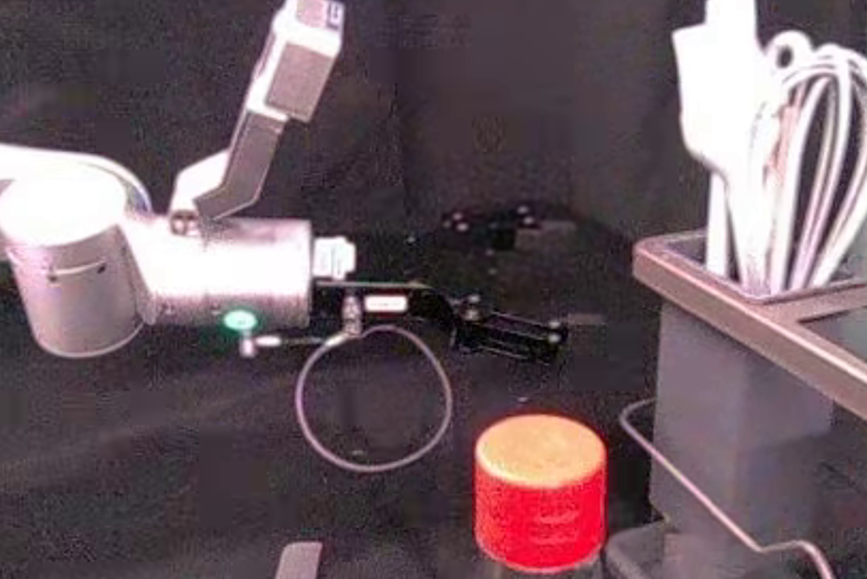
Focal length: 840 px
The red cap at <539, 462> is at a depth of 7.1 in.
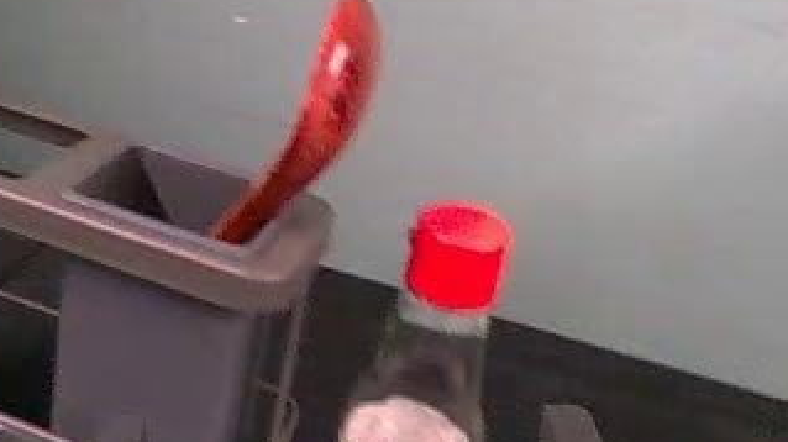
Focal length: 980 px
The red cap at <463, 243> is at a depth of 11.0 in.
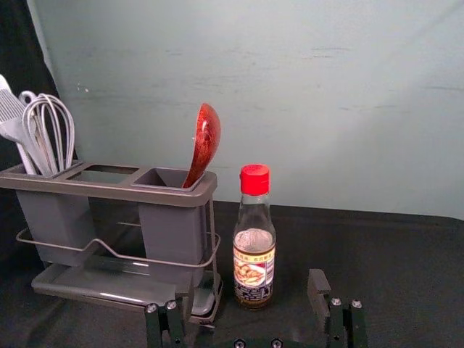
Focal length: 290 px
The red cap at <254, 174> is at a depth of 10.5 in.
